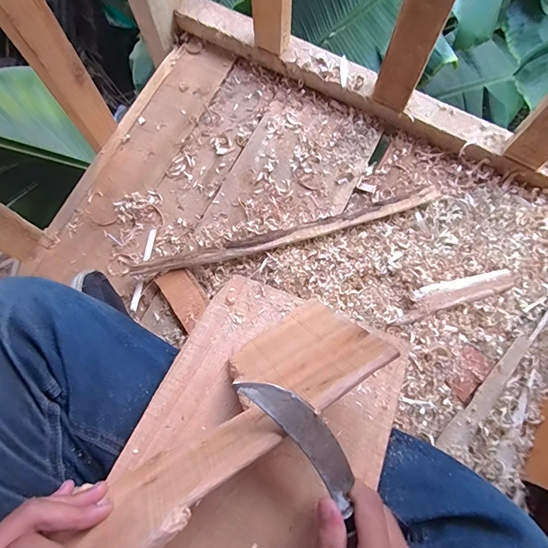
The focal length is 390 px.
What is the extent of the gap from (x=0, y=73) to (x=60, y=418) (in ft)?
3.14

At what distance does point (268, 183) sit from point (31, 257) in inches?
13.90

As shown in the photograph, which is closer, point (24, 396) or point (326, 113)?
point (24, 396)

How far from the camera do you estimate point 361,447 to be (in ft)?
1.09

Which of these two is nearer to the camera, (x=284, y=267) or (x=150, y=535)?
(x=150, y=535)

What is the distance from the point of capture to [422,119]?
56.6 cm

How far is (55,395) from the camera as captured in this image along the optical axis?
12.11 inches

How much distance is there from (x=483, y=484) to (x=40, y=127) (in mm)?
1036

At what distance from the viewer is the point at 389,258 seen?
1.772 ft

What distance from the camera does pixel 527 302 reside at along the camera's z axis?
51.7 cm

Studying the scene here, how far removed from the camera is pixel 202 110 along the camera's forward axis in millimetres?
606

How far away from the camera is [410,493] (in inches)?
12.49

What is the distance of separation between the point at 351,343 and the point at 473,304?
30.3 cm

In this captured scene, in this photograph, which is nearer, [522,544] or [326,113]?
[522,544]

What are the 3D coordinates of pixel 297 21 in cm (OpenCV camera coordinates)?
(7.0, -74.0, 114.6)

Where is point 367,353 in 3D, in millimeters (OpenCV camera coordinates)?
(66, 56, 275)

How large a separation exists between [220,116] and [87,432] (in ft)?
1.56

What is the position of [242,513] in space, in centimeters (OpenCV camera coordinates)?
(-2.4, 18.5, 30.1)

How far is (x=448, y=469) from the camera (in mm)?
340

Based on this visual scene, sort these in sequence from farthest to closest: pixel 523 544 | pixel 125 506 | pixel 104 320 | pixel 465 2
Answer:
pixel 465 2, pixel 104 320, pixel 523 544, pixel 125 506

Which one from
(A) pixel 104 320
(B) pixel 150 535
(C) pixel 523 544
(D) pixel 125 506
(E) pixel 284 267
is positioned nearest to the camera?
(B) pixel 150 535

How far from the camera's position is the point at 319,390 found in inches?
10.50

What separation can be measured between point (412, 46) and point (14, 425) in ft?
1.83
